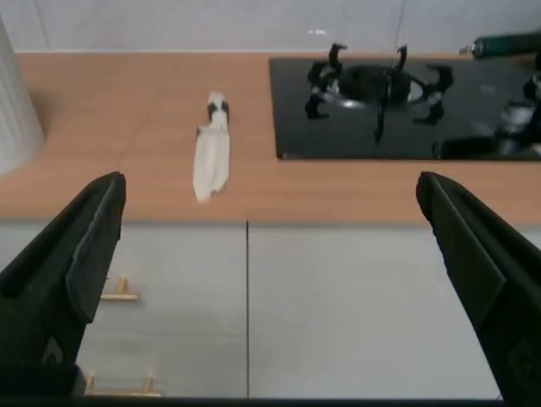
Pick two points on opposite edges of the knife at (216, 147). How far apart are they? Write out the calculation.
Actual size ≈ 4.0 cm
Edges: (196, 147), (229, 147)
Apparent size = 229 - 196 = 33 px
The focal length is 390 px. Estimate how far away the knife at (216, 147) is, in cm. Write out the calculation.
Distance = focal length · actual size / apparent size = 390 · 4.0 / 33 = 47.3 cm
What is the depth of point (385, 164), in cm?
46.2
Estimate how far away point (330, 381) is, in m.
0.658
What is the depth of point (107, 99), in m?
0.608
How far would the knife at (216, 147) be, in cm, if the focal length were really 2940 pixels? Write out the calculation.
Distance = focal length · actual size / apparent size = 2940 · 4.0 / 33 = 356.4 cm
